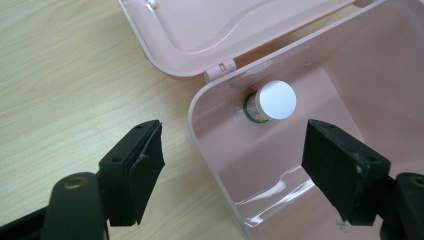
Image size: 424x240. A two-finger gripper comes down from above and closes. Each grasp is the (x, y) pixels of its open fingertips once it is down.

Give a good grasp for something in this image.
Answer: [[254, 80], [277, 130]]

